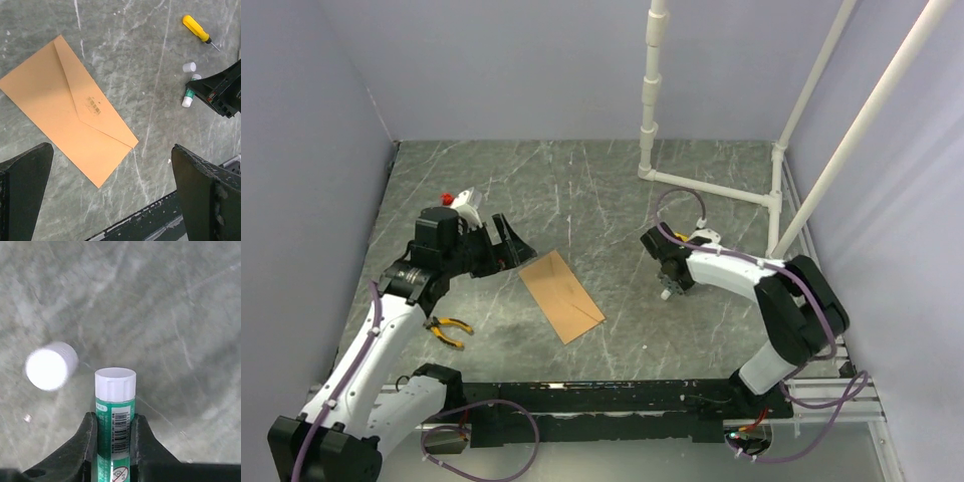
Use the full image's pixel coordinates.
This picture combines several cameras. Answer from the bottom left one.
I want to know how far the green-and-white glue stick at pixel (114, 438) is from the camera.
5.4 in

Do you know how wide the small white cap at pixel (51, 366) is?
1.0 in

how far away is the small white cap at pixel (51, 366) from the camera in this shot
5.0 in

